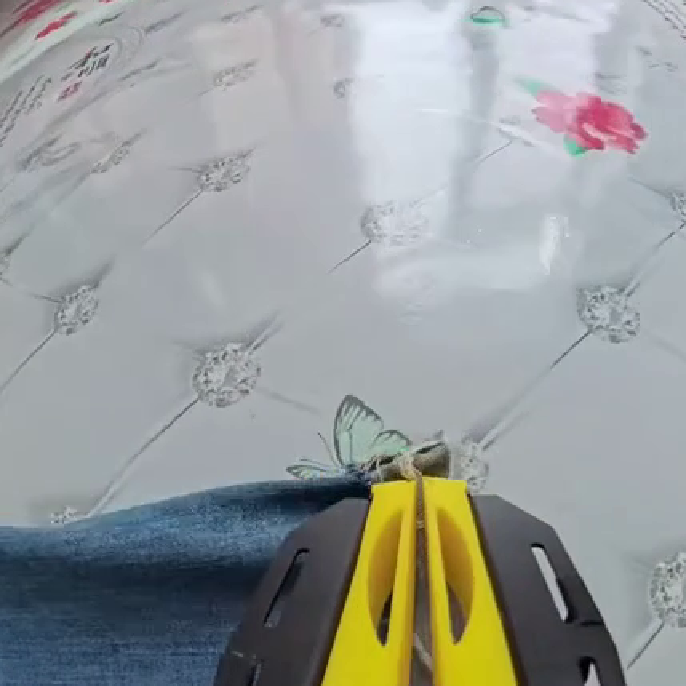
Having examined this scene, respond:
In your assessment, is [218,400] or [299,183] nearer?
[218,400]

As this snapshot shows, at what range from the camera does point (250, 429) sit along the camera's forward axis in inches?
10.94

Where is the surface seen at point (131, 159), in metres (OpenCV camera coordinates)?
(-0.218, -0.204, 0.447)

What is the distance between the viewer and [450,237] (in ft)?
1.08

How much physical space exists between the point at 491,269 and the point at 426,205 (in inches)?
2.99

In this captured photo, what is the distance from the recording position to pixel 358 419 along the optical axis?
270mm

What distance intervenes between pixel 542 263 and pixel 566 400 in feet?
0.35

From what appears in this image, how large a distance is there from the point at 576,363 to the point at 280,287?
0.21 meters

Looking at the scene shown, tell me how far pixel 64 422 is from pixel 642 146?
0.55 meters

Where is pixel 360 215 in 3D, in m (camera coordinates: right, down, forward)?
(0.012, -0.099, 0.350)

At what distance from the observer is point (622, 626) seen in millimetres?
186

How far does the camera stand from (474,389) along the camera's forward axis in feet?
0.88

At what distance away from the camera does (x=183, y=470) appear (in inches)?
10.69

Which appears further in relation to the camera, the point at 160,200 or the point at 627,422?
the point at 160,200

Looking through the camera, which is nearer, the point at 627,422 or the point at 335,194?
the point at 627,422

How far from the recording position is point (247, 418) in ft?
0.93

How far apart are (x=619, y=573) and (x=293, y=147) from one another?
1.368ft

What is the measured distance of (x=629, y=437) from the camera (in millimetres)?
240

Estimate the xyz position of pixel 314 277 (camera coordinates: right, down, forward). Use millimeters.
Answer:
(-21, -47, 327)

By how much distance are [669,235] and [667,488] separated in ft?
0.71

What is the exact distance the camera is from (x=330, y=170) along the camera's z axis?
381mm
